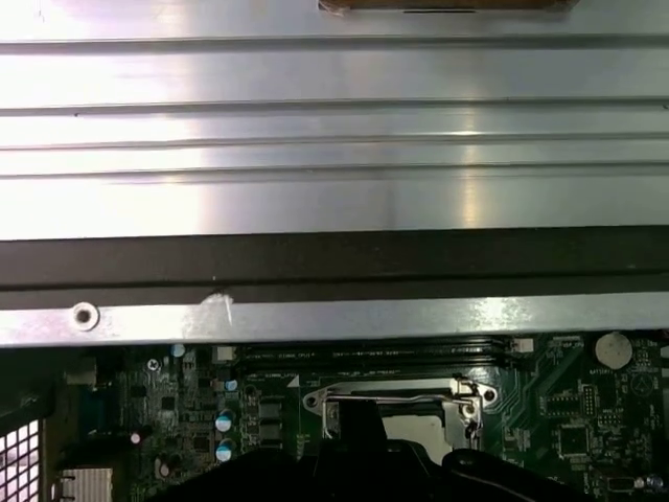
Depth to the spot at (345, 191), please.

The camera sees the spot at (345, 191) at a depth of 24.6 centimetres.

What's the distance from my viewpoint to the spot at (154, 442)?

The camera sees the spot at (154, 442) at a depth of 21.3 centimetres.

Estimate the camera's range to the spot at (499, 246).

The camera sees the spot at (499, 246) at a depth of 7.1 centimetres.

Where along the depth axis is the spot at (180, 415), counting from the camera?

The z-distance from the camera to the spot at (180, 415) is 21.4 centimetres.

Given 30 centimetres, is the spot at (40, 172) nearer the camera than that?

yep

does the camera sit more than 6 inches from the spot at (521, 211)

yep

